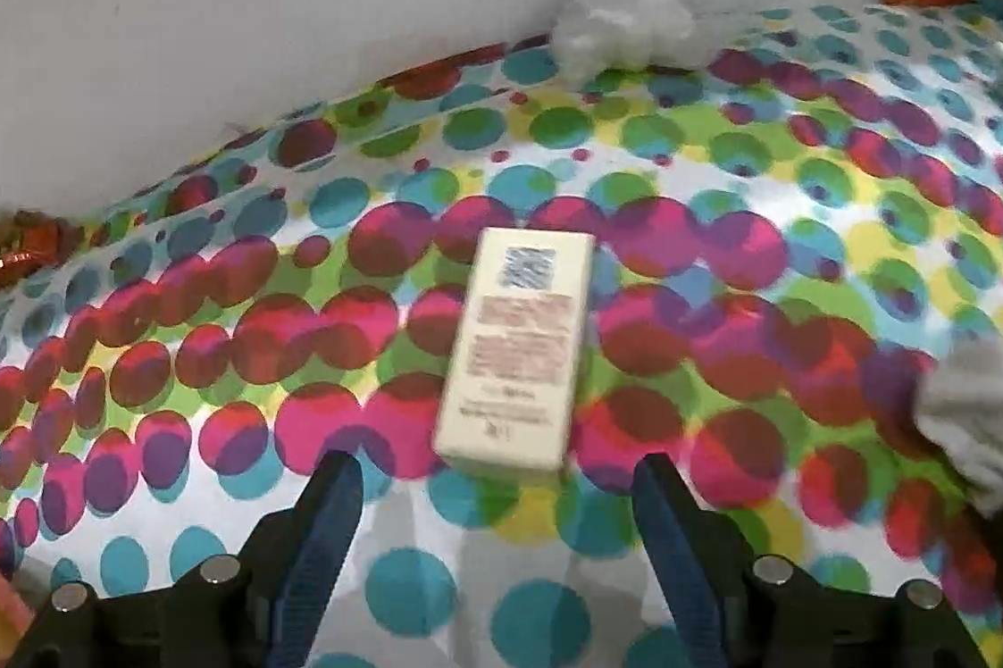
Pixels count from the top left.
the small box at (506, 407) width estimate: 29 mm
the small box at (506, 407) observed depth: 119 mm
